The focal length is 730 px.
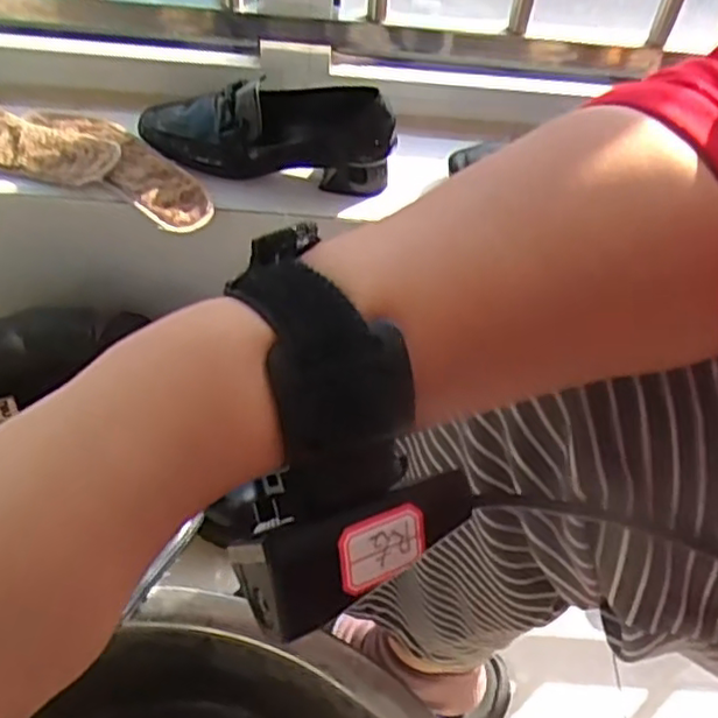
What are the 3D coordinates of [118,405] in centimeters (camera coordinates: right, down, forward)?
(-5.5, 1.1, 16.7)

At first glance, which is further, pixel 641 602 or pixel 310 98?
pixel 310 98

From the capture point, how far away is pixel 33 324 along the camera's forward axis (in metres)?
0.705

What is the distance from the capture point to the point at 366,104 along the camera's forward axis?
0.694 m

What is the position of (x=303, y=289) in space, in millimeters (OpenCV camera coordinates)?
(-14, -18, 184)

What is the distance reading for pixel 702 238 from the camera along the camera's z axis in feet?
0.676

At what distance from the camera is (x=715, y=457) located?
10.49 inches

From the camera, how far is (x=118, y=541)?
165mm

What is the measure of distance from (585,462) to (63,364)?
59.5 centimetres

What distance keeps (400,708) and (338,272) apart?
0.405 m

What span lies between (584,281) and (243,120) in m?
0.572

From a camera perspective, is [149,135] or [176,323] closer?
[176,323]

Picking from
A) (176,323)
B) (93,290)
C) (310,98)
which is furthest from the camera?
(93,290)

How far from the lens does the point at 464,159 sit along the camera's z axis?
0.750 m

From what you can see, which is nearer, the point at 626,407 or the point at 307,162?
the point at 626,407

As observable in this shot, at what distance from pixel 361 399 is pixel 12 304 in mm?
748

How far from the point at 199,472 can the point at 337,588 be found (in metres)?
0.057

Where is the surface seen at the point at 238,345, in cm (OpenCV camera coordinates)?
(-2.9, -0.3, 17.3)

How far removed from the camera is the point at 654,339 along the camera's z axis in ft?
0.720

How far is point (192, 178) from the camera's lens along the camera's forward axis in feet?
2.339

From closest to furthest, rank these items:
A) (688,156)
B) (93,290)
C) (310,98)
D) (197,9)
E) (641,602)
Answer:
(688,156) < (641,602) < (197,9) < (310,98) < (93,290)

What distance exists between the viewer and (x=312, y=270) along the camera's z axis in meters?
0.190

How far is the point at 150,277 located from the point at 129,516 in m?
0.654
